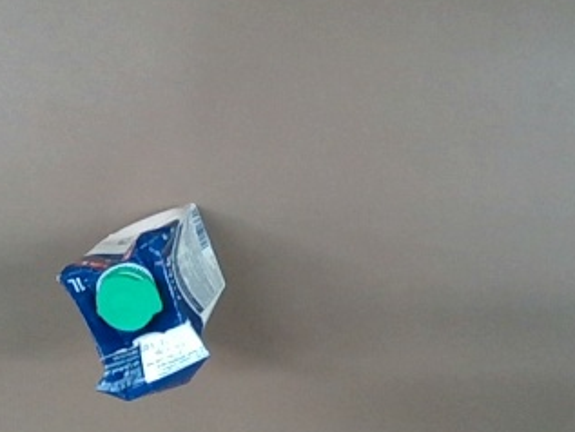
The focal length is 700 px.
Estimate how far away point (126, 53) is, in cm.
53.4
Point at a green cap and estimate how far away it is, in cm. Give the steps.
Position in the image: (127, 291)
Opposite edges: (103, 273), (150, 319)
Apparent size = √((150 - 103)² + (319 - 273)²) = 66 px
True size ≈ 3.3 cm
Distance = focal length · true size / apparent size = 700 · 3.3 / 66 = 35.0 cm
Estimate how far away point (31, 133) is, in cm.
54.4
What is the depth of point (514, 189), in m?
0.535
